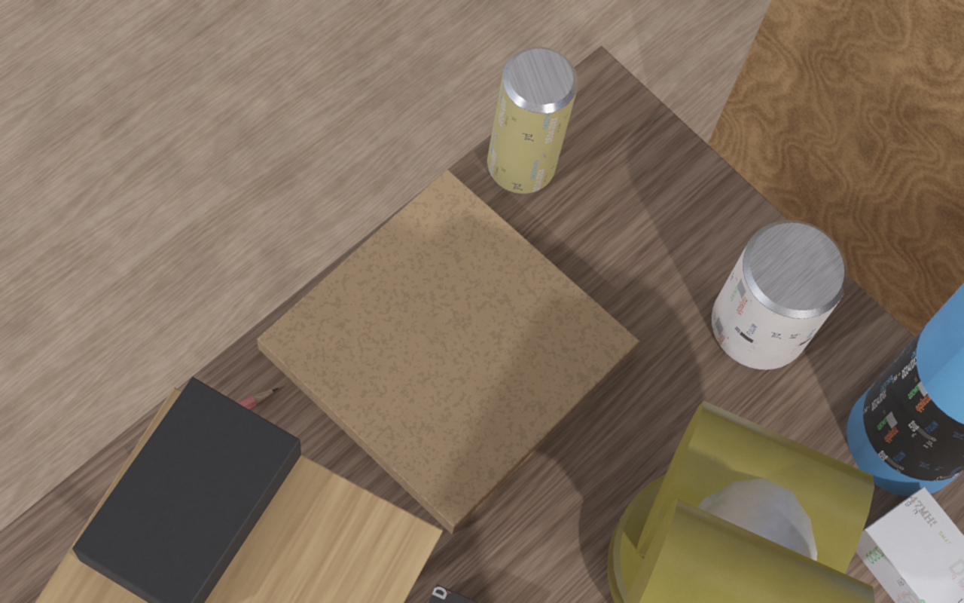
Operator: Please tell me the depth of the spot at pixel column 539, row 363 as seen from the camera. Report lengths in meters. Digits only.
Robot: 1.170
Operator: Which has the larger distance to the camera, the can located at column 779, row 294 or the box located at column 189, row 498?
Robot: can
Operator: Are the camera and the spot at pixel column 755, row 568 separated by more than 0.4 m? (Y/N)
Robot: Y
Operator: what is distance between the can located at column 779, row 294 and the box located at column 189, row 498
Report lengths in meters. Digits only.
Robot: 0.448
